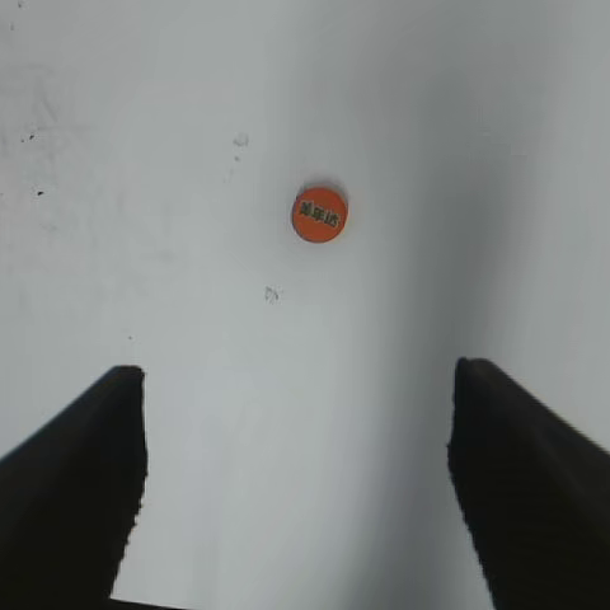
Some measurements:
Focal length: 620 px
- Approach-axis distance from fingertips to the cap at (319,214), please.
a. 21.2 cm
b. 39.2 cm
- a.
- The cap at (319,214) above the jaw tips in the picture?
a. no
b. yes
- b.
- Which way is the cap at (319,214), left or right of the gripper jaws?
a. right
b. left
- a.
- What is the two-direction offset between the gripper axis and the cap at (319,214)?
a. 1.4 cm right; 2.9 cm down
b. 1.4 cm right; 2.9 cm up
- a.
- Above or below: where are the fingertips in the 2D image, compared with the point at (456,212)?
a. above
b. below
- b.
